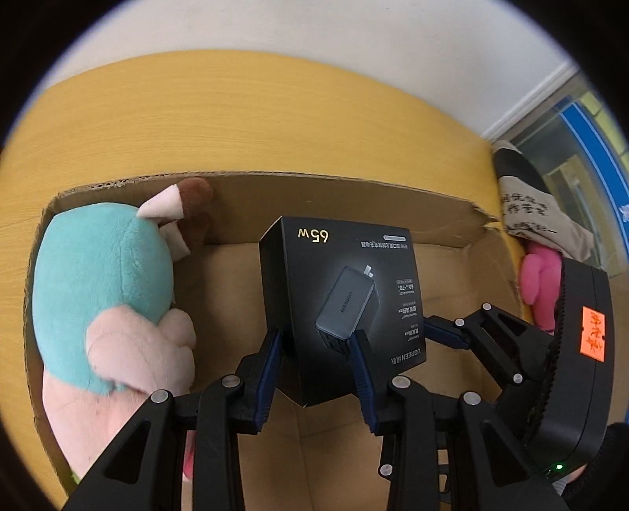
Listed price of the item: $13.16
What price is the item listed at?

The item is listed at $13.16.

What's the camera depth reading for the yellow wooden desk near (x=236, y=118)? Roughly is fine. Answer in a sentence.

I'd say 23 cm.

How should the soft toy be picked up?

Squeeze it gently around its body and lift it slowly, since it is soft and will give under the grip.

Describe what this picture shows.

Black gripper jaws reach into an open cardboard box on a yellow wooden table, where a pink and turquoise plush toy lies beside a black product box.

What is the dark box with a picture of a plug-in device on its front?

It is the retail packaging for a 65W charger.

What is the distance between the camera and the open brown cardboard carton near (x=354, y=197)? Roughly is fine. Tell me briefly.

Somewhere near 16 cm.

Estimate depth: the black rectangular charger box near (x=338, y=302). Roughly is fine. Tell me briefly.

Roughly 12 cm.

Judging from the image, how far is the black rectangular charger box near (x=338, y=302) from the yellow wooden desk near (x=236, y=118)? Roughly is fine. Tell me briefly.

Roughly 24 cm.

